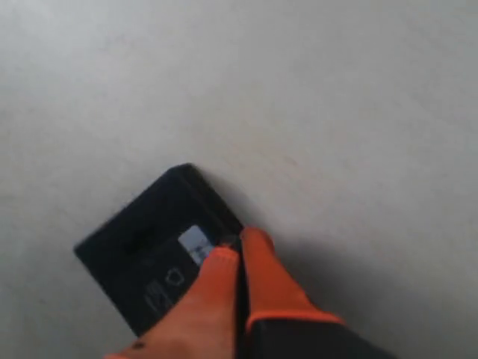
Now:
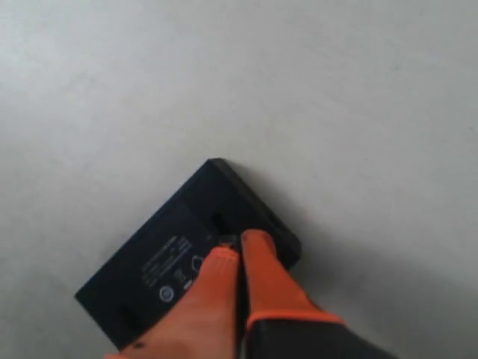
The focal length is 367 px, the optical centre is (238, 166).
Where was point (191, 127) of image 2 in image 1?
[243, 105]
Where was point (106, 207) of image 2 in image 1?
[134, 185]
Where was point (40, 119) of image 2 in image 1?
[68, 73]
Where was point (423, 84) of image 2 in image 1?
out of view
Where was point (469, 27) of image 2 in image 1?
out of view
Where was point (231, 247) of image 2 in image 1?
on the gripper
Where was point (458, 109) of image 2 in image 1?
out of view
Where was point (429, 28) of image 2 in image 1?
out of view
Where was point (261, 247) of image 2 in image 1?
on the gripper
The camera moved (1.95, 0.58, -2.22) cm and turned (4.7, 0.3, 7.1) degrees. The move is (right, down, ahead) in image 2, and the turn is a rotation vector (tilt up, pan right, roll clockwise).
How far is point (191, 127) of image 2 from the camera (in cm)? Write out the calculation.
Match in image 1: (243, 105)
Lens distortion: small
With the camera's turn undone = (243, 105) rotated by (-4.7, -0.3, -7.1) degrees = (235, 135)
Parallax in x = 235 - 191 = 44 px
Pixels from centre = 235 - 238 = -3 px
Depth = (focal length * move right - pixels from centre * move ahead) / parallax = (367 * 1.95 - (-3) * (-2.22)) / 44 = (715.65 - 6.66) / 44 = 708.99 / 44 = 16.1 cm
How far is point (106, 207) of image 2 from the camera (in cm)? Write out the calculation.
Match in image 1: (134, 185)
Lens distortion: small
With the camera's turn undone = (134, 185) rotated by (-4.7, -0.3, -7.1) degrees = (136, 228)
Parallax in x = 136 - 106 = 30 px
Pixels from centre = 136 - 238 = -102 px
Depth = (focal length * move right - pixels from centre * move ahead) / parallax = (367 * 1.95 - (-102) * (-2.22)) / 30 = (715.65 - 226.44) / 30 = 489.21 / 30 = 16.3 cm
